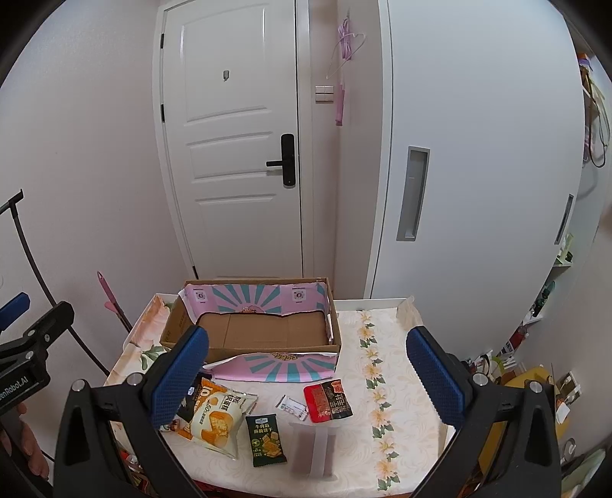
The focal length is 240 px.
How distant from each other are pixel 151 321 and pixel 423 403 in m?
0.638

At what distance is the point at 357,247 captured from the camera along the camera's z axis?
65.5cm

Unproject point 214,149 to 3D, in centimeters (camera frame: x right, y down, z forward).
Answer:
(-48.4, -58.6, 107.7)

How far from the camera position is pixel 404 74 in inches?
11.22

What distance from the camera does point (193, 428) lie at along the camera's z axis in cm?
26.4

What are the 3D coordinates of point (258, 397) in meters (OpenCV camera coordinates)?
(-0.084, 0.242, 0.363)

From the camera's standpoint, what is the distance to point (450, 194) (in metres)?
0.408

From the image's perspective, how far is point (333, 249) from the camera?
139.8cm

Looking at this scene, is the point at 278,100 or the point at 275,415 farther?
the point at 278,100

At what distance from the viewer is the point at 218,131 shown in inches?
40.32

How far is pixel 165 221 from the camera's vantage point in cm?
121.7

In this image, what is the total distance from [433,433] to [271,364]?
31.2 centimetres

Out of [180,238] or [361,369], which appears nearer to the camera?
[361,369]

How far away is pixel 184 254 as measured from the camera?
1.423 m

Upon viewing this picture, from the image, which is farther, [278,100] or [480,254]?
[278,100]

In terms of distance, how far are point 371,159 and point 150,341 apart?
64.6 centimetres

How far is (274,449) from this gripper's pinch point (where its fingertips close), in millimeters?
296

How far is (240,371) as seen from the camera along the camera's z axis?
1.231 ft

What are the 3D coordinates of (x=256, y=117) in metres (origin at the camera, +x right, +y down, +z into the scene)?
(-0.245, -0.710, 0.988)

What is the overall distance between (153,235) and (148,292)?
1.038 feet

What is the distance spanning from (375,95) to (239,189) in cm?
98.4

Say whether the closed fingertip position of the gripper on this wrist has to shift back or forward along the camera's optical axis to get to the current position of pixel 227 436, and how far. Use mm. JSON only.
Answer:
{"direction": "forward", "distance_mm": 134}

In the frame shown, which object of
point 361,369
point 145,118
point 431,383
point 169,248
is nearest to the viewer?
point 431,383

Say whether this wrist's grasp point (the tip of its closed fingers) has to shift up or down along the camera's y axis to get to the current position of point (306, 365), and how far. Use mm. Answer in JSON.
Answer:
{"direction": "down", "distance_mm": 136}

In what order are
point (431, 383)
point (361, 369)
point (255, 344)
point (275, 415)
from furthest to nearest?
point (255, 344) → point (361, 369) → point (275, 415) → point (431, 383)

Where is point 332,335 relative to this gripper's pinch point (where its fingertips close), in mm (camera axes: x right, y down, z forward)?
(42, 86, 250)

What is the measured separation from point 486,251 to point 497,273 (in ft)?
0.382
